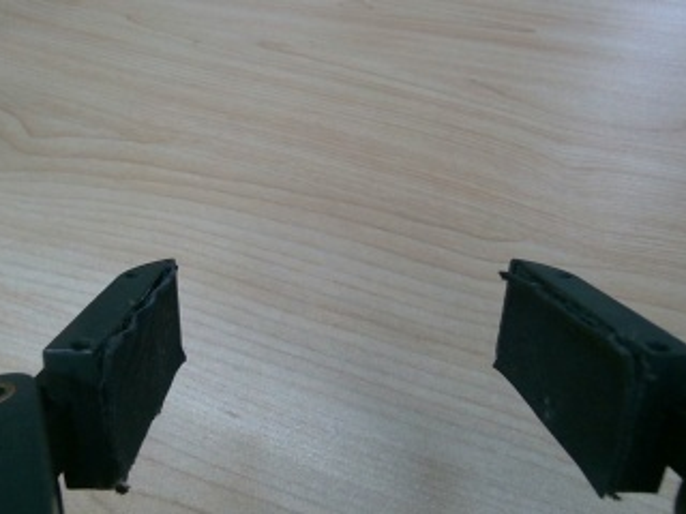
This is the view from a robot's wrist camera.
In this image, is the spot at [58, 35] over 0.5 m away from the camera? no
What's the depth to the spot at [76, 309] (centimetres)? Roughly 15.7 cm from the viewpoint.
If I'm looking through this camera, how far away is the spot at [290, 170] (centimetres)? Its depth is about 20.0 cm.
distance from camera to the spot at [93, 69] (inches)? Roughly 9.4 in.
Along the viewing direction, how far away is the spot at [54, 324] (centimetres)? Estimated at 15.4 cm.
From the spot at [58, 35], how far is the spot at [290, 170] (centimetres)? Looks like 18.2 cm.
